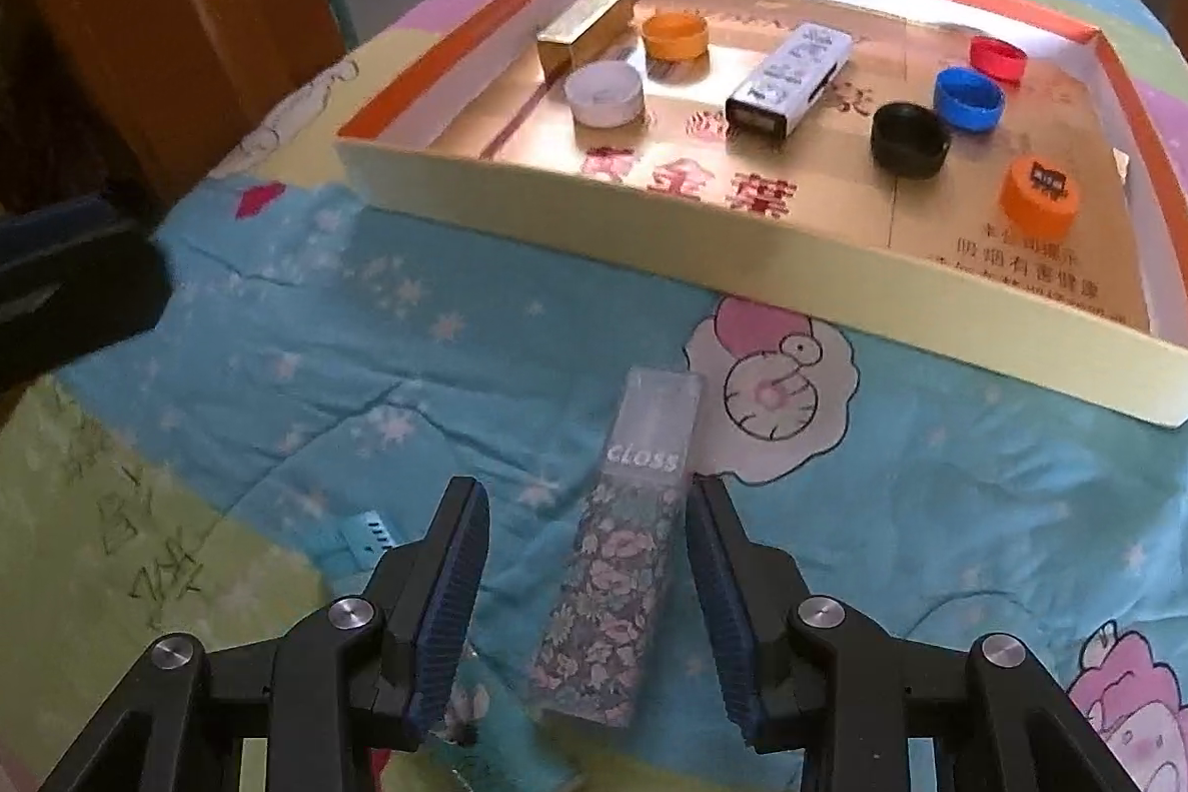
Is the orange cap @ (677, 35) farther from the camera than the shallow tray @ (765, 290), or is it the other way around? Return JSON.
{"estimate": "orange cap"}
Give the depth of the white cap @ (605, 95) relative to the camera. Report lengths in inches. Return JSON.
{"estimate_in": 8.8}
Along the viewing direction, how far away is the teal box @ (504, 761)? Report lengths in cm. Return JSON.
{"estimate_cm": 10.0}
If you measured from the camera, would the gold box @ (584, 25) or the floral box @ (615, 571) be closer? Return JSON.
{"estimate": "floral box"}
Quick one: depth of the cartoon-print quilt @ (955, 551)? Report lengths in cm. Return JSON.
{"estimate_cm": 12.1}
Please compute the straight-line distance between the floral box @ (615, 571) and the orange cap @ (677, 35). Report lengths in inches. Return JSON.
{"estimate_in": 8.7}
